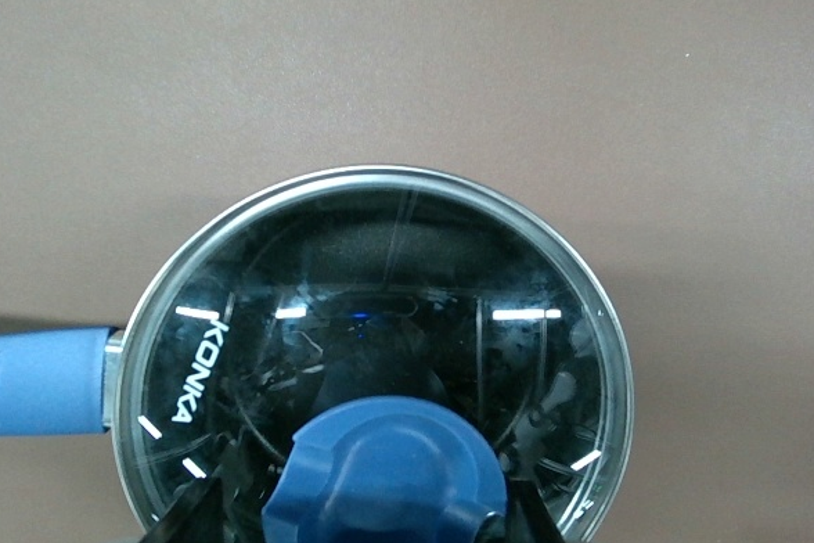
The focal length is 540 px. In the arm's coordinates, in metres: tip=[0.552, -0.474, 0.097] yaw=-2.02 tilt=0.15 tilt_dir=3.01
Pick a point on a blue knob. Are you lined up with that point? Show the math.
Blue knob: pixel (382, 500)
Going straight down, the gripper lands at: (365, 494)
Error right in the picture ≈ 0.005 m
Error up in the picture ≈ 0.017 m
Picture right, in the arm's axes = (cos(yaw), sin(yaw)) = (cos(-2.02), sin(-2.02)) = (-0.434, -0.901)
Picture up, in the arm's axes = (-sin(yaw), cos(yaw)) = (0.901, -0.434)
Move = error right · picture right + error up · picture up = 0.005 · (-0.434, -0.901) + 0.017 · (0.901, -0.434) = (0.013, -0.012) m
Target = tip + move = (0.552, -0.474) + (0.013, -0.012) = (0.565, -0.486) m
Length of the move = √(0.013² + (-0.012)²) = 0.018 m
Lined up (within 0.02 m)? 0.018 < 0.02, so yes
